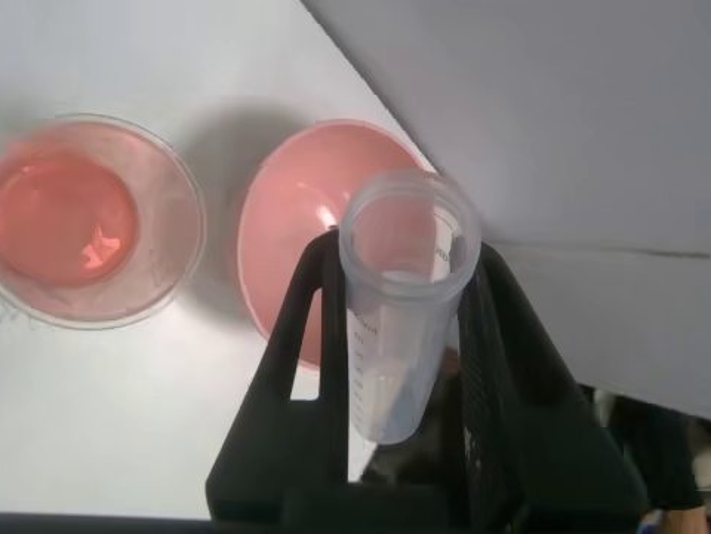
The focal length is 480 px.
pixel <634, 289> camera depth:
42.5 centimetres.
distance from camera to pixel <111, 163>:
27.0 centimetres.
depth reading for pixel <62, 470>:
26.8 centimetres.
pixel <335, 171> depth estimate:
32.1 centimetres.
